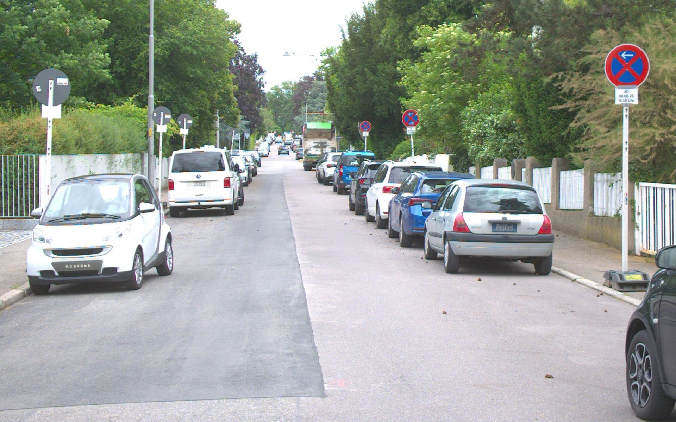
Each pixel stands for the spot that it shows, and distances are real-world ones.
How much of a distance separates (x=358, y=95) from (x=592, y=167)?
172ft

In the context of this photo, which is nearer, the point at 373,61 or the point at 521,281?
the point at 521,281

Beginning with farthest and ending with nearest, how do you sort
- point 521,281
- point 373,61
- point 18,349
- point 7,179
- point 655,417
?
1. point 373,61
2. point 7,179
3. point 521,281
4. point 18,349
5. point 655,417

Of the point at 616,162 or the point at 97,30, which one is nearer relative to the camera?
the point at 616,162

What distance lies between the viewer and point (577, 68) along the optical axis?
83.5 feet

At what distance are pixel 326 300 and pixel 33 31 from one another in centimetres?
2986

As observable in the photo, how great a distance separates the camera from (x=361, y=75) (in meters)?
74.5

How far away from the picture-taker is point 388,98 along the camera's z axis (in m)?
73.7

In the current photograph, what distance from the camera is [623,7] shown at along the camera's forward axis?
80.4ft

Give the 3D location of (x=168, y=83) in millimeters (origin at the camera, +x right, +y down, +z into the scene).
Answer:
(-7290, -5343, 52724)

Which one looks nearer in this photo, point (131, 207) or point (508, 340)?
point (508, 340)

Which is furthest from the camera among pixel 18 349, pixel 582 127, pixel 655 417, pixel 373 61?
pixel 373 61

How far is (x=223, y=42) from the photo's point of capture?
177 feet

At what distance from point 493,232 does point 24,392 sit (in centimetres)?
989

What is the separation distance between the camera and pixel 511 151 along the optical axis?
36.1 m

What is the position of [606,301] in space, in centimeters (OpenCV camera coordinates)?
(336, 117, 1495)

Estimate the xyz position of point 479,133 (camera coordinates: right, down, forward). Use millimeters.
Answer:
(4522, -2313, 38117)

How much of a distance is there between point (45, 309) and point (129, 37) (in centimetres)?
4099

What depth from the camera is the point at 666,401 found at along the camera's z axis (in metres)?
7.52

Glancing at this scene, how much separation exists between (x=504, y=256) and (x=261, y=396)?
9.71m

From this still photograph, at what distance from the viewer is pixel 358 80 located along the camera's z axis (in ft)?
244

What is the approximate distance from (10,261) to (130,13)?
3314 cm

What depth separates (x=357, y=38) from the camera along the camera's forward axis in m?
77.9
